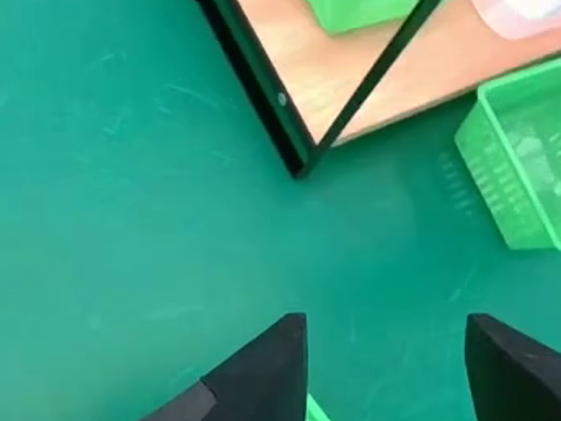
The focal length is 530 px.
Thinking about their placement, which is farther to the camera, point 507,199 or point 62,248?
point 507,199

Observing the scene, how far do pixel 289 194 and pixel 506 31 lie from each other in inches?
6.90

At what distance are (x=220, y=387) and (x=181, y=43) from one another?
295mm

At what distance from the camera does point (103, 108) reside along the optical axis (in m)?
0.312

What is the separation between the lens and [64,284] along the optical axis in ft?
0.913

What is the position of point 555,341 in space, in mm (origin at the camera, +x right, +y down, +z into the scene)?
(188, 89, 337)

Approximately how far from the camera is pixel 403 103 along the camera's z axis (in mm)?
300

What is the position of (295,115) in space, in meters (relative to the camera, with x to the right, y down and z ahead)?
(0.009, -0.051, 0.291)

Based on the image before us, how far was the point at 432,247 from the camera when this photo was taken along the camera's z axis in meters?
0.336

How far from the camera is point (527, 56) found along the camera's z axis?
0.338 meters

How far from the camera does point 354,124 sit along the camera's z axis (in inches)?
11.32

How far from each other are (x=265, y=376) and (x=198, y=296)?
0.726ft

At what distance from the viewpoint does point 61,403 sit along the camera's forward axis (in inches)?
10.27

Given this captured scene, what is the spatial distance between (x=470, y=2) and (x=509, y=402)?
31.8 cm

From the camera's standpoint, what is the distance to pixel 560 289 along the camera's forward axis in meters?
0.351

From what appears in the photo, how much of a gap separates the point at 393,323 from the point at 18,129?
0.235 meters

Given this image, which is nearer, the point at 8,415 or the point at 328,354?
the point at 8,415

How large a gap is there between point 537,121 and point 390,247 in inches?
6.48

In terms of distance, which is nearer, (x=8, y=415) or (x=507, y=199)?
(x=8, y=415)

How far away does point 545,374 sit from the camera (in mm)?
71

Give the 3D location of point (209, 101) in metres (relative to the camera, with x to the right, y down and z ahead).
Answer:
(-0.041, -0.064, 0.328)
